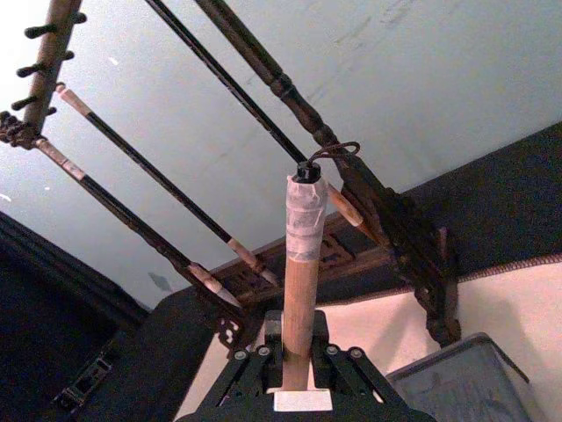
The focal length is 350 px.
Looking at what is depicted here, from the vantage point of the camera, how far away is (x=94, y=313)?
0.949m

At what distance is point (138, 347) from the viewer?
2.575ft

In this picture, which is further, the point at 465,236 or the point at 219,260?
the point at 219,260

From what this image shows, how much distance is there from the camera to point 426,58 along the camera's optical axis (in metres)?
0.319

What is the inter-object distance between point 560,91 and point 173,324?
70.4 centimetres

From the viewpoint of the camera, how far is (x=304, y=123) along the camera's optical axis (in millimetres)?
215

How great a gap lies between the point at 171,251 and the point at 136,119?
0.807ft

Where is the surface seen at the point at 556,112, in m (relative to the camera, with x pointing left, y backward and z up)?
(-0.251, -0.310, 0.090)

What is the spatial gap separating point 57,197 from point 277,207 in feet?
1.742

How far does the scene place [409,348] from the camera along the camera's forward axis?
0.260m

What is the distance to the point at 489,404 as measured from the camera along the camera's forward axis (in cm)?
15.5

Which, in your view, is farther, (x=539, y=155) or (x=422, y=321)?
(x=539, y=155)

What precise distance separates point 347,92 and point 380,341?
0.816 feet

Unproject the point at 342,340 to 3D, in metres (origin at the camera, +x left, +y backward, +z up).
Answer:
(-0.059, -0.319, -0.120)

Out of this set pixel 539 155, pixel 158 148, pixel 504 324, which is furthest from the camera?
pixel 158 148

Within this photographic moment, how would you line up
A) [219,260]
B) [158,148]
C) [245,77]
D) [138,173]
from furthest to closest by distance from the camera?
[219,260] → [138,173] → [158,148] → [245,77]

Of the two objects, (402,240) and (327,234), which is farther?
(327,234)

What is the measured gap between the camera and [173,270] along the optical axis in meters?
0.803

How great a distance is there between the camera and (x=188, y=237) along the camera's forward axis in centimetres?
67.6

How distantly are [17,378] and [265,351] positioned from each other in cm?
96.4

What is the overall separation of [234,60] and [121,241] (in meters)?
0.560

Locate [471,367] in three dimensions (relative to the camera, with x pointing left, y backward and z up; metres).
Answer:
(-0.096, -0.172, -0.078)

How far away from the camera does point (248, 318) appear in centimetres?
43.1
